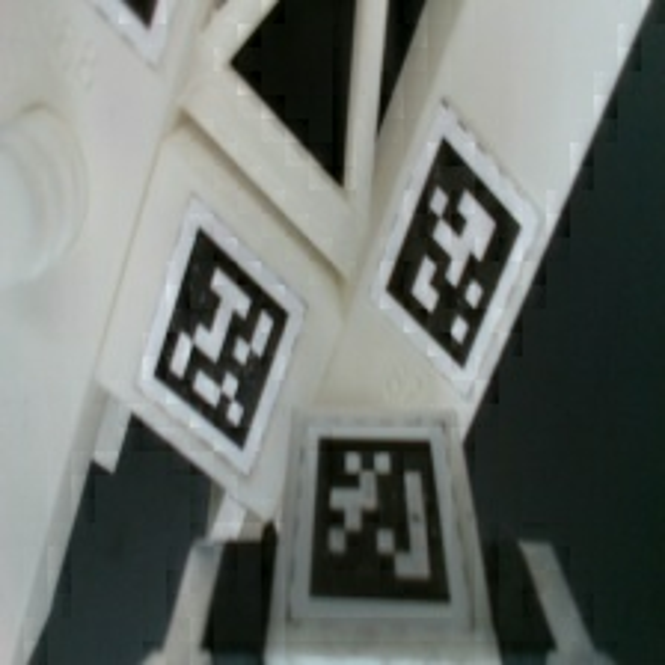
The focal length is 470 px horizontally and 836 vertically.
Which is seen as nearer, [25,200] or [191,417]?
[25,200]

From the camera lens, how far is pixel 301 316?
0.316 feet

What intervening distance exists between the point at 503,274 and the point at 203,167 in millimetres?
62

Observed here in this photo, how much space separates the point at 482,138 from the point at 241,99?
1.90 inches

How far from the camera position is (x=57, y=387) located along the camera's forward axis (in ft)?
0.310

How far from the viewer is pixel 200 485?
8.15 inches

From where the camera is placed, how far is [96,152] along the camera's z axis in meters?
0.087

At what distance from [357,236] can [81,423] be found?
0.063m

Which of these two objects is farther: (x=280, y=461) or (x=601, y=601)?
(x=601, y=601)

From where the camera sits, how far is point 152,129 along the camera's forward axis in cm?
8.7

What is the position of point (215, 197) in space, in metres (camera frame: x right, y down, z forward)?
(-0.024, -0.014, 0.091)

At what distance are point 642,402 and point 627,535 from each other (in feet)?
0.118

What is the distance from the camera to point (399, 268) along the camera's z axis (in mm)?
96

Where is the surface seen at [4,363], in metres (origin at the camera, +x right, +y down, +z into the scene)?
(-0.066, 0.004, 0.092)

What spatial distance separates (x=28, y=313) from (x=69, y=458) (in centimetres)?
1.9

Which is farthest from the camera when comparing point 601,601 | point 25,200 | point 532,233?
point 601,601

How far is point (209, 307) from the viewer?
9.4 cm

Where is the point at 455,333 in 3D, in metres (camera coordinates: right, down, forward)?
(0.025, 0.001, 0.099)

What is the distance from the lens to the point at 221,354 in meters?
0.096

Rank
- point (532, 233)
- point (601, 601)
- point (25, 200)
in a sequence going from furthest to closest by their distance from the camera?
point (601, 601), point (532, 233), point (25, 200)

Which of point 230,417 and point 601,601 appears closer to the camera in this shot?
point 230,417

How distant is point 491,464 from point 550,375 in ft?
0.101

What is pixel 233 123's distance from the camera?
0.315ft
